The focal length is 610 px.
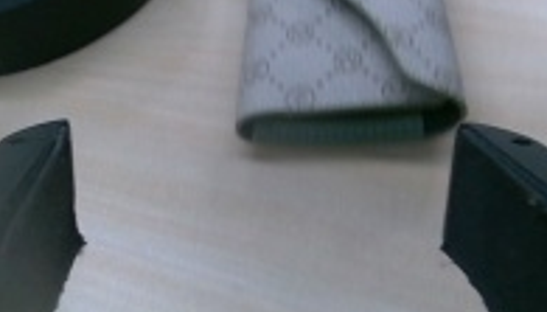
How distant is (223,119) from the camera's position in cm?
19.8

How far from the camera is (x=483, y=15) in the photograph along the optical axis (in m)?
0.212

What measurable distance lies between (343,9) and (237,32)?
0.155 feet

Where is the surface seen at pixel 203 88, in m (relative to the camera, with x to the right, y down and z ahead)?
(-0.024, -0.023, 0.206)

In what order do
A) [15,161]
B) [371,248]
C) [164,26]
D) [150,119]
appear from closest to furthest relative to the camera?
[15,161], [371,248], [150,119], [164,26]

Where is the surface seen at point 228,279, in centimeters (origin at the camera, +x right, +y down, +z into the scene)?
(-1.3, 3.3, 16.7)

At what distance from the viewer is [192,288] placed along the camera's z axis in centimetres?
16.6

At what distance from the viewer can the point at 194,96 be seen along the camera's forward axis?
204 mm

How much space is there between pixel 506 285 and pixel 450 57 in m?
0.098

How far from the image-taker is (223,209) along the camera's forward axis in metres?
0.179

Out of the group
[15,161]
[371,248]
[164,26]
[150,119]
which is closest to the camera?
[15,161]

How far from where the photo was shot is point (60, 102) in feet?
0.686

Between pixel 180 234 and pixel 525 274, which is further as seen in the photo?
pixel 180 234

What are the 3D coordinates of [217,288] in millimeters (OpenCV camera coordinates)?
(-16, 35, 166)

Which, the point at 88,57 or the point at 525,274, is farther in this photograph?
the point at 88,57

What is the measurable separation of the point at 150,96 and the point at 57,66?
0.042 meters

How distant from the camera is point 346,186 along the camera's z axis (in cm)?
18.0

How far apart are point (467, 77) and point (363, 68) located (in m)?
0.041

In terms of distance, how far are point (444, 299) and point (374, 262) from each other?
0.75 inches

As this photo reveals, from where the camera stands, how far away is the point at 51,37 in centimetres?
21.3

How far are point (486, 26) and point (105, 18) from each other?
0.134 m

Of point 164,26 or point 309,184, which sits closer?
point 309,184

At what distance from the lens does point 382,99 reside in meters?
0.171
